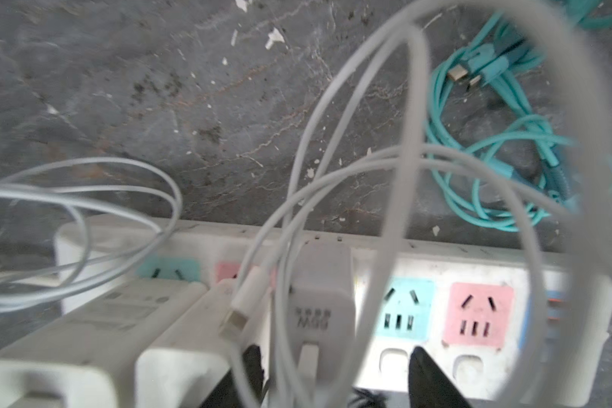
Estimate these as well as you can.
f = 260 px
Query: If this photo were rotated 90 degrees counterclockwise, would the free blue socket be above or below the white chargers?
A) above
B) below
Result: A) above
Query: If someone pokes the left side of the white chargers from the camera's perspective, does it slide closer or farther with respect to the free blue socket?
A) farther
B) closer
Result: B) closer
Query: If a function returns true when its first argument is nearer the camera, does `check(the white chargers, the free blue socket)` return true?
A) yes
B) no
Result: A) yes
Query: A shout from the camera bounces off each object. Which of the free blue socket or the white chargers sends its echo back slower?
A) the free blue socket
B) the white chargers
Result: A) the free blue socket
